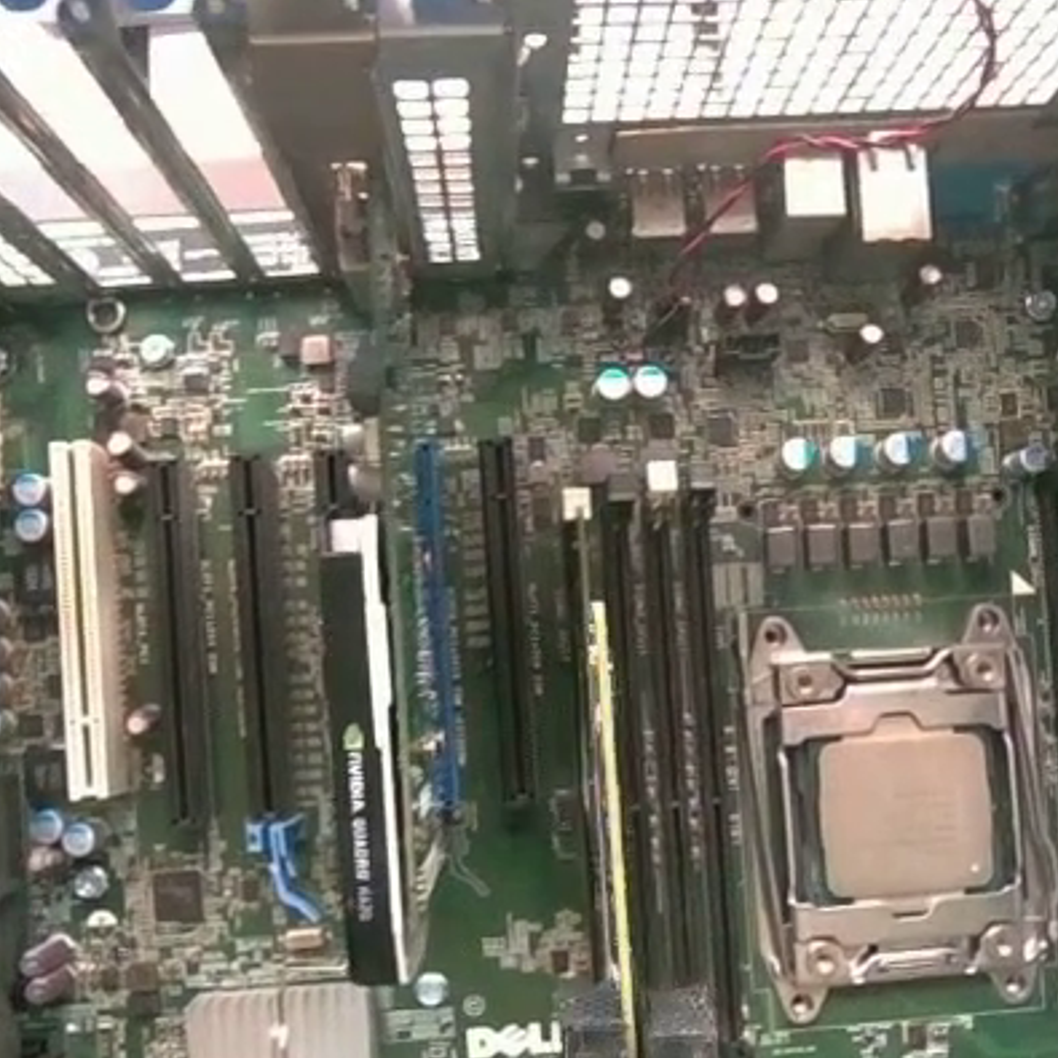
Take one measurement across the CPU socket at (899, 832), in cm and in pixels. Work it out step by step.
Physical size: about 8.3 cm
Edges: (882, 651), (914, 978)
Size in the image = sqrt((914 - 882)^2 + (978 - 651)^2) = 329 px
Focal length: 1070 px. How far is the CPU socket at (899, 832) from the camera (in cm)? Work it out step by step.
Depth = focal length * physical size / size in the image = 1070 * 8.3 / 329 = 27.0 cm
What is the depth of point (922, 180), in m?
0.25
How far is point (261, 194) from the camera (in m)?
0.22
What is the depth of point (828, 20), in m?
0.20
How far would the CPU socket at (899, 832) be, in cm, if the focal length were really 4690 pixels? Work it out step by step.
Depth = focal length * physical size / size in the image = 4690 * 8.3 / 329 = 118.3 cm
